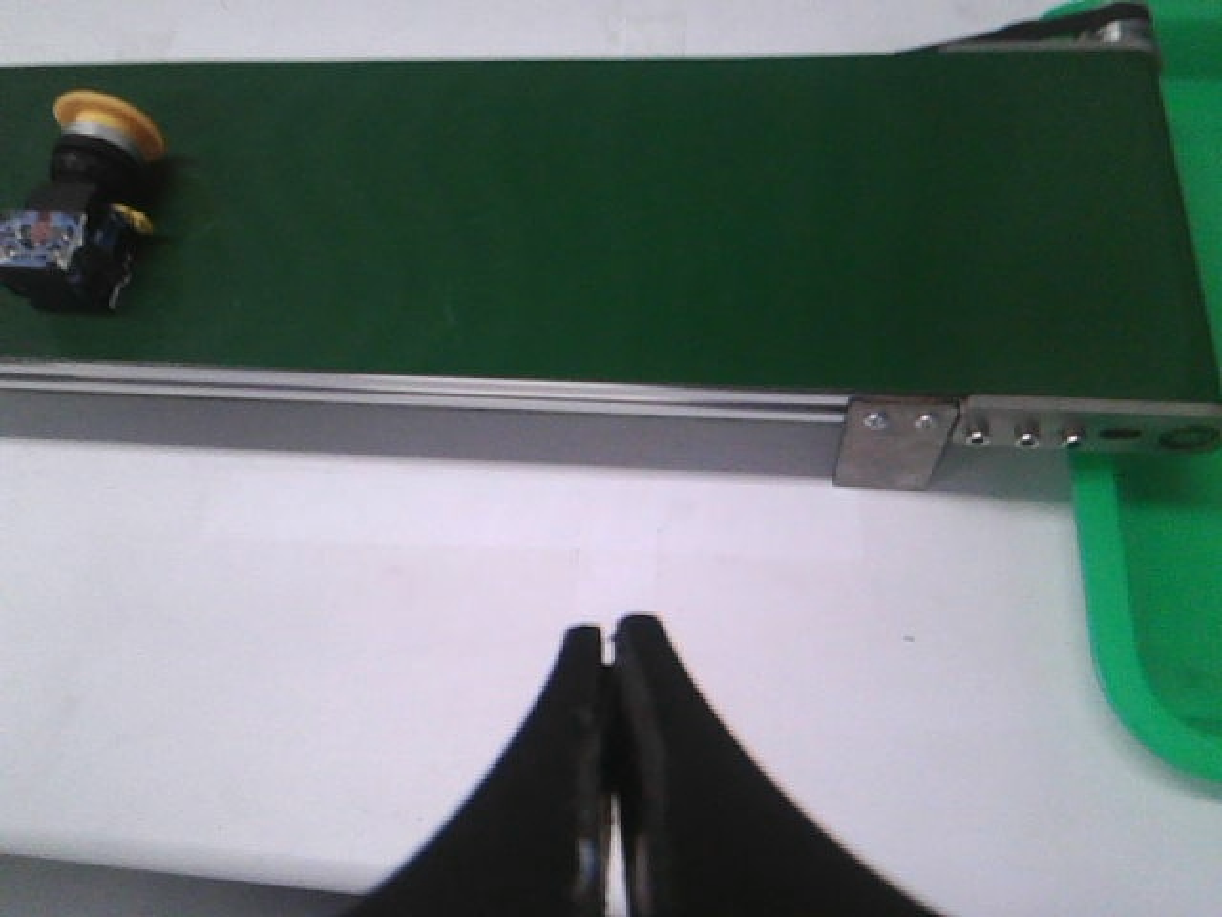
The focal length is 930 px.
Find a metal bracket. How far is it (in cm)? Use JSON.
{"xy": [892, 440], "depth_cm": 30.3}
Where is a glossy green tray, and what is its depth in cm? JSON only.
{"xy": [1148, 511], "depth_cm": 32.5}
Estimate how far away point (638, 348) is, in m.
0.300
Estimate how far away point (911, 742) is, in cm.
30.3
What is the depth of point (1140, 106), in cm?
32.0
